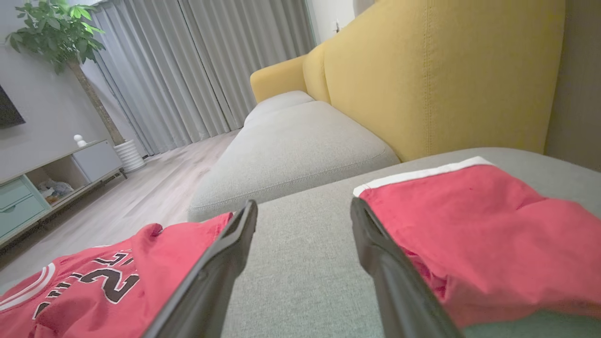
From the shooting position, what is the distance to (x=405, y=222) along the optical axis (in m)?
0.196

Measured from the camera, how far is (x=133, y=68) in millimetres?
3103

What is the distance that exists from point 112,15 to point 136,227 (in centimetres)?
320.5

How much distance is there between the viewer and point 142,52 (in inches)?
119.64

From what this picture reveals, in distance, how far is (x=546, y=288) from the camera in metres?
0.125

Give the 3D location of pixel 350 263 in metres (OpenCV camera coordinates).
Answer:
(0.047, 0.071, 0.217)

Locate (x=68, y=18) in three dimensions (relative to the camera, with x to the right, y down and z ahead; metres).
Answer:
(-2.444, -1.785, 2.257)

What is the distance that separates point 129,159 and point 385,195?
3.449 metres

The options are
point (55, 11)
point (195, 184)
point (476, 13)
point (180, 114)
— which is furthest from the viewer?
point (180, 114)

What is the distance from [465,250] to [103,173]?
10.061ft

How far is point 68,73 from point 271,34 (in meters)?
2.504

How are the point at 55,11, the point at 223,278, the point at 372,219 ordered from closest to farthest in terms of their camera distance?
the point at 223,278, the point at 372,219, the point at 55,11

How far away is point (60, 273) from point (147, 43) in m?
3.748

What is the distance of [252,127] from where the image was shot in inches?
43.20

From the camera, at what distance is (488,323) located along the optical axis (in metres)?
0.143

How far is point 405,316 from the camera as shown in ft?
0.196

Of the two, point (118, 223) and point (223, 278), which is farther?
point (118, 223)

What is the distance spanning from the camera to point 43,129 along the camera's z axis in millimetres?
2171

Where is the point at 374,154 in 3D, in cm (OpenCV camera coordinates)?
(17.6, -8.0, 54.8)

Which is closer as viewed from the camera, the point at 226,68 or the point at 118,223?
the point at 118,223

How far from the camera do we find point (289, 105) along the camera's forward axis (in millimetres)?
1614

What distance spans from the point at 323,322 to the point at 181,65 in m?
3.842

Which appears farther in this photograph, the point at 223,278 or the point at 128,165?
the point at 128,165
